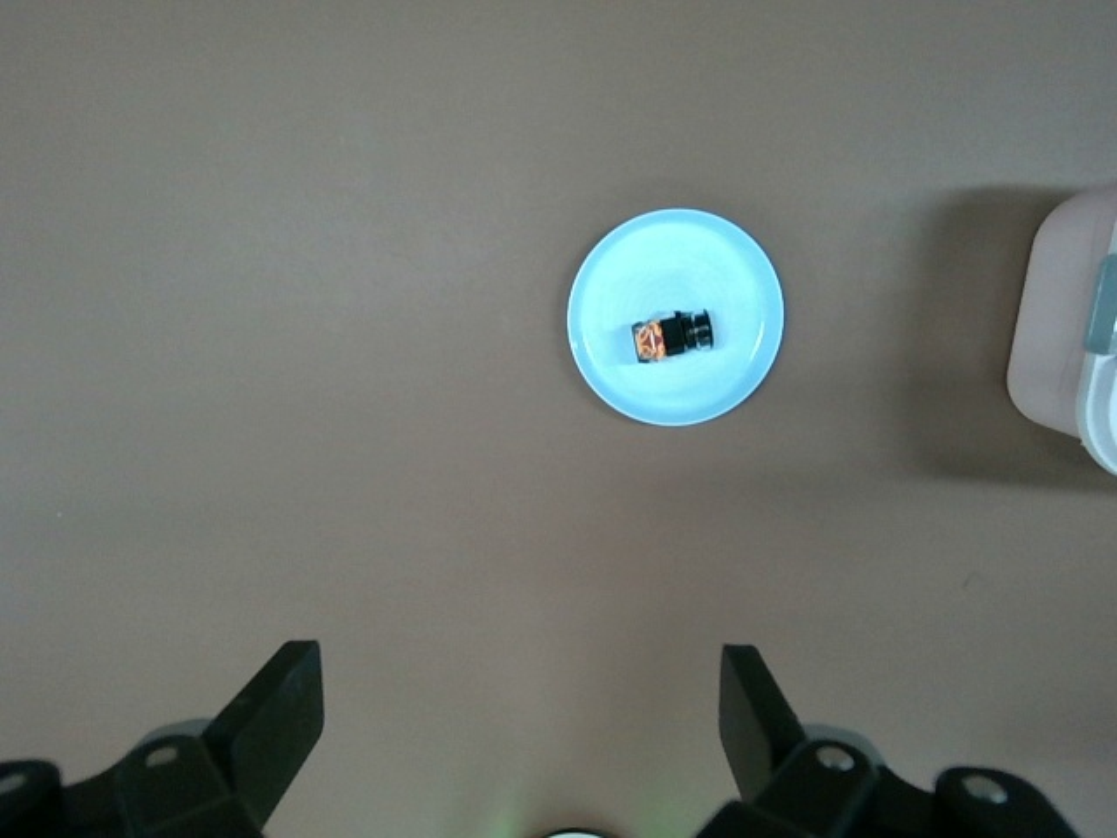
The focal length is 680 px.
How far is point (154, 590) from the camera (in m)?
0.68
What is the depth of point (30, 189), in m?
0.61
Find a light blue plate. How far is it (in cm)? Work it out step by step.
Position in the image: (665, 262)
Opposite edges: (675, 210), (675, 425)
Size in the image = 425 - 210 = 215 px
Real size ≈ 18.5 cm
Distance from the camera = focal length · real size / size in the image = 680 · 18.5 / 215 = 58.5 cm
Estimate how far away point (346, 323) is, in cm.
61.8
